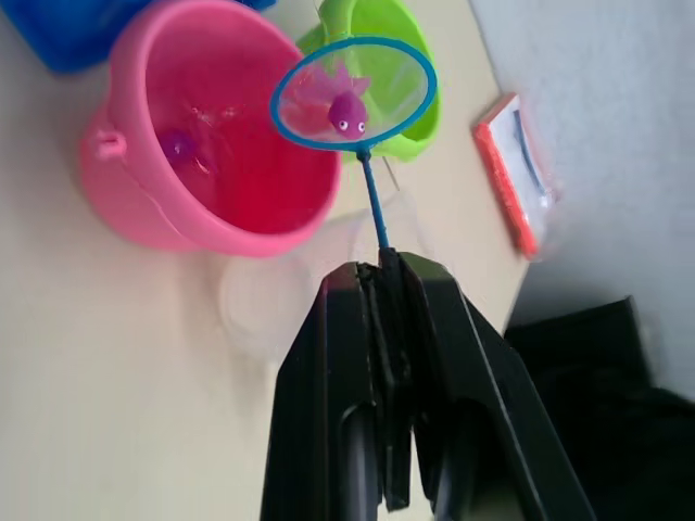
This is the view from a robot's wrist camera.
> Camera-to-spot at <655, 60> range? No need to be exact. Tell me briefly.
Depth: 62 centimetres.
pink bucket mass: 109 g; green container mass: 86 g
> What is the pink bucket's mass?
109 g
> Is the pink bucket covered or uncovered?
uncovered
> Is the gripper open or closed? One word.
closed
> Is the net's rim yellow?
no, it's blue
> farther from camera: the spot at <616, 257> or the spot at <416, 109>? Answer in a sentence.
The spot at <616, 257> is more distant.
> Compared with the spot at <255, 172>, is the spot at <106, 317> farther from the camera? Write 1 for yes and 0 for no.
0
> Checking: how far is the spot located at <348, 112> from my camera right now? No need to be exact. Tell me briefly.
Depth: 18 centimetres.
